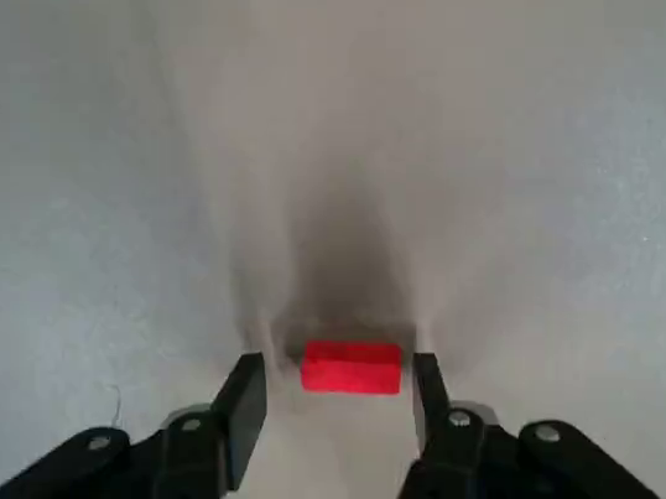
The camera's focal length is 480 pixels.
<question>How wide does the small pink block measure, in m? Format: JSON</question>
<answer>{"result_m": 0.015}</answer>
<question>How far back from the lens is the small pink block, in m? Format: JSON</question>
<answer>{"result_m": 0.151}</answer>
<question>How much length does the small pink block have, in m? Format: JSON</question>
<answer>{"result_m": 0.031}</answer>
